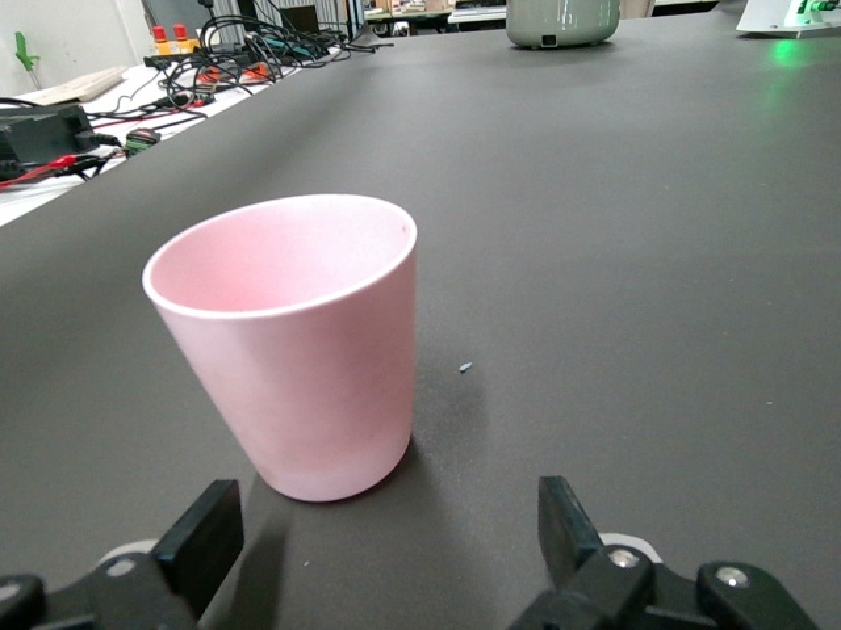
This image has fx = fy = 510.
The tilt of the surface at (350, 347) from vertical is 10°.
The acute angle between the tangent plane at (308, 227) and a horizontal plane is 81°.
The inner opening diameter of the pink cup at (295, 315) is 0.071 m.
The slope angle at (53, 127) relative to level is 85°.
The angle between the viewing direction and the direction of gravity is 57°.
